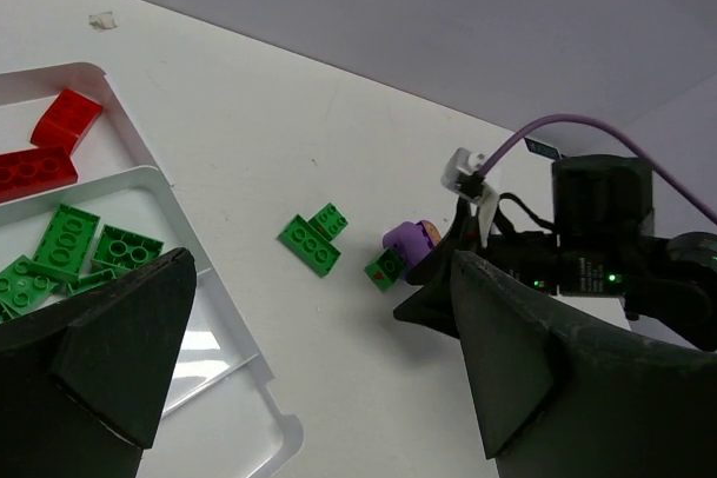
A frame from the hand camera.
The arm's lateral step to align the jaws with the tray located at <123, 186> is 18 centimeters left.
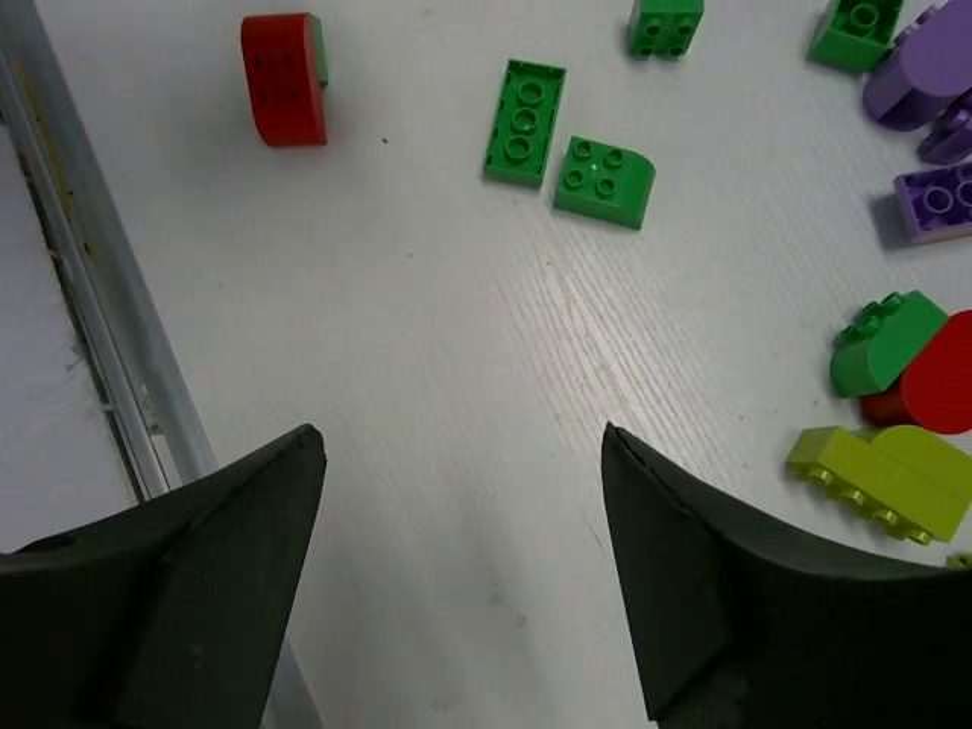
The arm's lateral step to align the jaws with the green lego located at <532, 90> is 3 centimeters right.
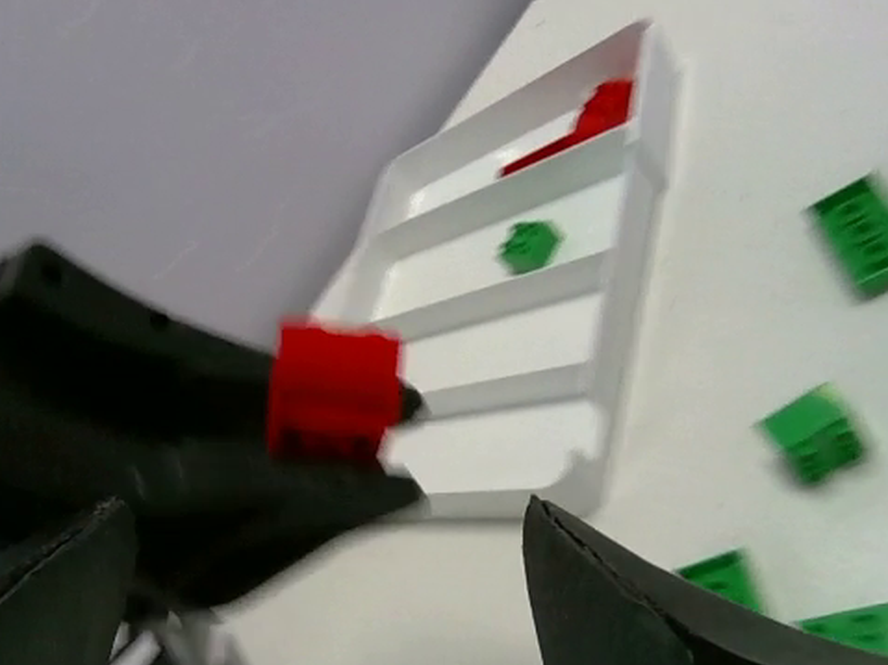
The arm's lateral step to align the jaws with the green lego located at <862, 230> is 25 centimeters right.
